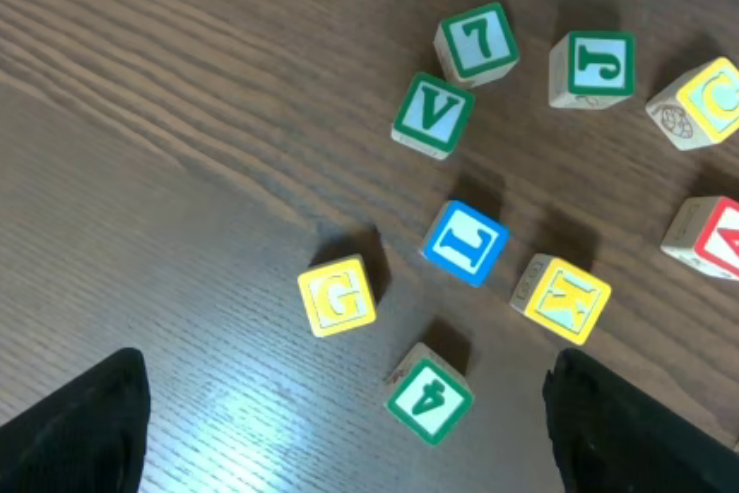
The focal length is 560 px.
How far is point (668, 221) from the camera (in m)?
0.28
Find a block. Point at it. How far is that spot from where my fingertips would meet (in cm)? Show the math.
Where the fingertips would meet: pixel (336, 382), depth ~ 9.5 cm
Block: pixel (719, 235), depth ~ 24.6 cm
Forward = object depth - fingertip depth = 24.6 - 9.5 = 15.1 cm
Right of the fingertips ~ 16.9 cm
Down from the fingertips ~ -1.2 cm
Distance = sqrt(forward**2 + right**2 + down**2) = sqrt(15.1**2 + 16.9**2 + (-1.2)**2) = 22.7 cm
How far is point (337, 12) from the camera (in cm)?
29.4
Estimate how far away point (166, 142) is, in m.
0.30
